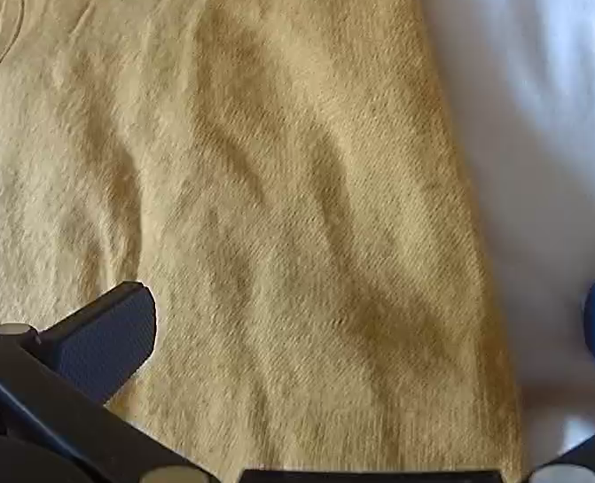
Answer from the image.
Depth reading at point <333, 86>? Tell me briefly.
From the viewpoint of this photo, point <333, 86> is 0.160 m away.
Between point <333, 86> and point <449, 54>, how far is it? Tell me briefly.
The distance from point <449, 54> to point <333, 86> is 0.030 m.
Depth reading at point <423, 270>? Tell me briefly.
Along the camera's viewing axis, point <423, 270> is 0.144 m out.
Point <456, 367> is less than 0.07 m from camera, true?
No
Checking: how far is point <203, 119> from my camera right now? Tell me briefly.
The distance between the lens and point <203, 119> is 0.182 m.
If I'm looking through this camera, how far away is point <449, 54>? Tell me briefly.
Along the camera's viewing axis, point <449, 54> is 0.150 m out.
